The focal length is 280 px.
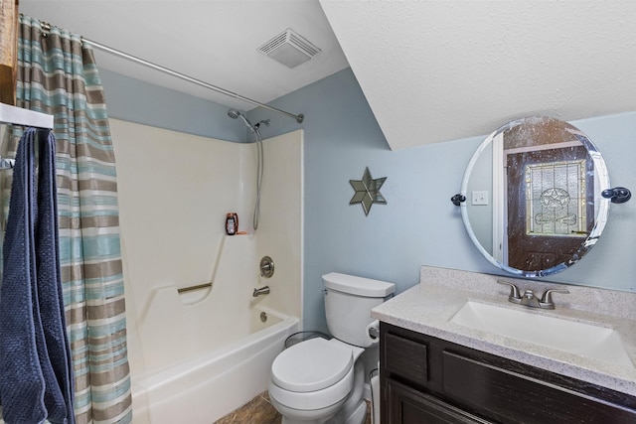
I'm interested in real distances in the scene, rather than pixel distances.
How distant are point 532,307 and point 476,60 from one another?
3.32ft

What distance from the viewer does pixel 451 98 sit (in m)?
1.23

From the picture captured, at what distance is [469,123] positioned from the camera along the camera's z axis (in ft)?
4.26

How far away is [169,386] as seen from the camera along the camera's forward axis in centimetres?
141

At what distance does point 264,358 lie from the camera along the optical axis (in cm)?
184

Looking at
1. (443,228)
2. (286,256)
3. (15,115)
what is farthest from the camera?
(286,256)

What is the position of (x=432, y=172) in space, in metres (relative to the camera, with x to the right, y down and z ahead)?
(0.61, -0.21, 1.47)

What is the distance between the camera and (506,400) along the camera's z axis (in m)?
0.82

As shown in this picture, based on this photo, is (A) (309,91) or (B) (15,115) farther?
(A) (309,91)

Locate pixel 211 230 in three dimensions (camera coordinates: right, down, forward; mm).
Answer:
(-891, 157, 2297)

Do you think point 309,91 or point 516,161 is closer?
point 516,161

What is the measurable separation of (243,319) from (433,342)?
5.67 ft

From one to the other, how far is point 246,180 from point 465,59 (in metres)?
1.91

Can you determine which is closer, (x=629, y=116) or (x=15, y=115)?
(x=15, y=115)

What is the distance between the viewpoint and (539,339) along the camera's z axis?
1.05 meters

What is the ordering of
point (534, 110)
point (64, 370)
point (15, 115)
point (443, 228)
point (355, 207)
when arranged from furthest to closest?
point (355, 207)
point (443, 228)
point (534, 110)
point (64, 370)
point (15, 115)

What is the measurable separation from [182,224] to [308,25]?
1618 mm

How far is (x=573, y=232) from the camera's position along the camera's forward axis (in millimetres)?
1100

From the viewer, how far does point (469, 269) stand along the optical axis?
1.35 metres

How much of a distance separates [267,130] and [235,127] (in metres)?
0.35

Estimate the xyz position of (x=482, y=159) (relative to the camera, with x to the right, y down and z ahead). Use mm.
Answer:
(780, -250, 1306)

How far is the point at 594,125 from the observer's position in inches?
42.7

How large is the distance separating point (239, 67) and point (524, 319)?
204cm
